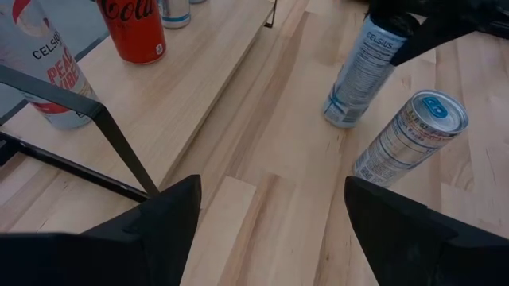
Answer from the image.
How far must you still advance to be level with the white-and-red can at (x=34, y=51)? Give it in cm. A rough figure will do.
Around 13 cm.
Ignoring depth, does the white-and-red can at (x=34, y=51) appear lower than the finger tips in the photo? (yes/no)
No.
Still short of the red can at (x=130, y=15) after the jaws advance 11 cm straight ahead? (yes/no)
Yes.
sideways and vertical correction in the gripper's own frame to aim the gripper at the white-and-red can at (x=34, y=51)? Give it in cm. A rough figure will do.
20 cm left, then 6 cm up.
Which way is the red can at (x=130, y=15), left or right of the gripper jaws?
Left.
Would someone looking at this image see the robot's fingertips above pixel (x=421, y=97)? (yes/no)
No.
